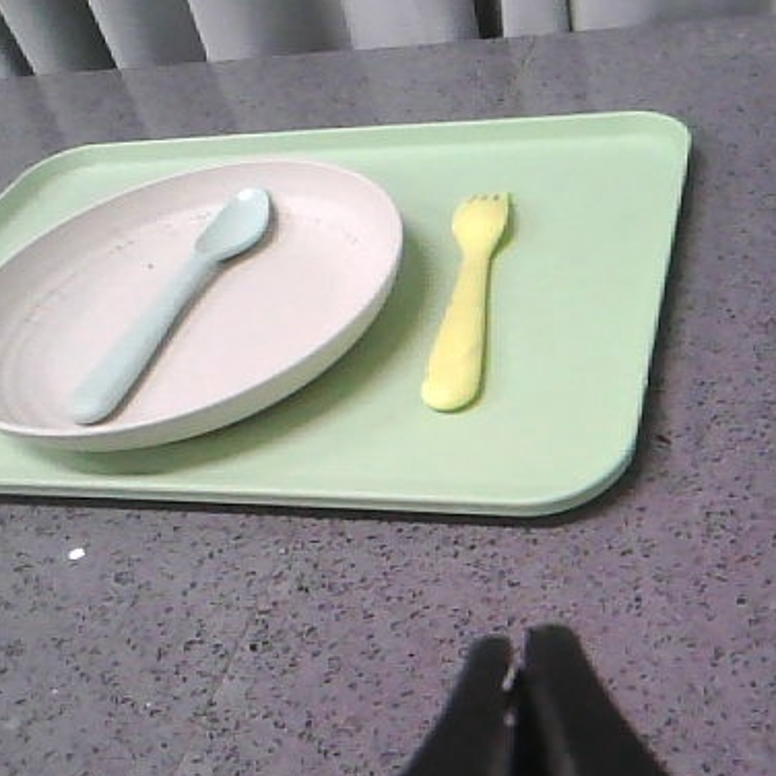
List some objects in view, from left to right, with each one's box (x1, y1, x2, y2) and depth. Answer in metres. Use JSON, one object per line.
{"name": "light blue spoon", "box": [68, 188, 270, 425], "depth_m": 0.490}
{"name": "yellow plastic fork", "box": [421, 194, 510, 411], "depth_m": 0.392}

